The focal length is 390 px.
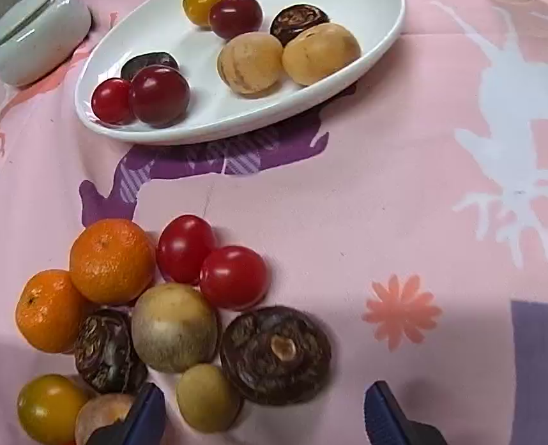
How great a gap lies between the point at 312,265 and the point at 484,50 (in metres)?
0.198

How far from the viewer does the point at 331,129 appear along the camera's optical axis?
0.220m

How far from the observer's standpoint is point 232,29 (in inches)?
10.50

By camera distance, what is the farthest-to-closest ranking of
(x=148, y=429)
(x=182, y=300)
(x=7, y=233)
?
(x=7, y=233) > (x=182, y=300) > (x=148, y=429)

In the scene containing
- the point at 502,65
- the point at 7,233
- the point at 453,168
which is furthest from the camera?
the point at 7,233

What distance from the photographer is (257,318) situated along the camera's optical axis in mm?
154

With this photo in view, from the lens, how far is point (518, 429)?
0.121 metres

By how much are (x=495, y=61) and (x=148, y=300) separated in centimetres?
25.5

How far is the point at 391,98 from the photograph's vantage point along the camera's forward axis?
0.732ft

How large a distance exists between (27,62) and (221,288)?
39.3 cm

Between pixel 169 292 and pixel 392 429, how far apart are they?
4.43 inches

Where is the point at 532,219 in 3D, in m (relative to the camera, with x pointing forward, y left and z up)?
(0.163, -0.126, 0.007)

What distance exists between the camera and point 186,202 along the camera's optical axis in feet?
0.723

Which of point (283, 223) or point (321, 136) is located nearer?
point (283, 223)

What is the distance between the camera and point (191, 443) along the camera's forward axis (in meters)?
0.152

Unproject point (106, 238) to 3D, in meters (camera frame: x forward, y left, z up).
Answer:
(0.182, 0.082, -0.006)

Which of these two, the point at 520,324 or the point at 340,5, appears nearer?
the point at 520,324

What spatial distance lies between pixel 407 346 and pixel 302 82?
155 millimetres

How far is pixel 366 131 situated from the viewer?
8.44 inches

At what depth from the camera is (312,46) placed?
20.3cm

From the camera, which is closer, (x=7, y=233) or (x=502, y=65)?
(x=502, y=65)

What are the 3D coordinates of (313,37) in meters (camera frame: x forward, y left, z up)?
(0.206, -0.022, 0.106)

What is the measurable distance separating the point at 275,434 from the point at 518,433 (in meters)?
0.104
